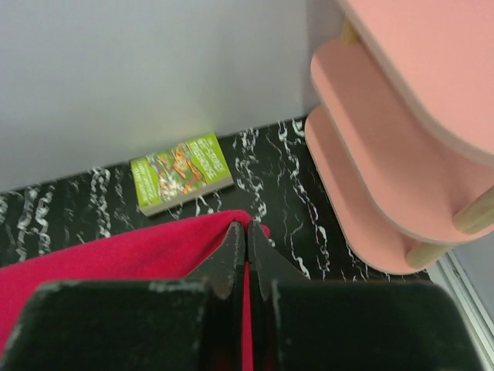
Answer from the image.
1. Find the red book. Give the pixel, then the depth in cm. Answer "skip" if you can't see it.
skip
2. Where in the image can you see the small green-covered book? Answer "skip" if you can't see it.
<179, 170>
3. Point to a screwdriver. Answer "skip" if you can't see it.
skip
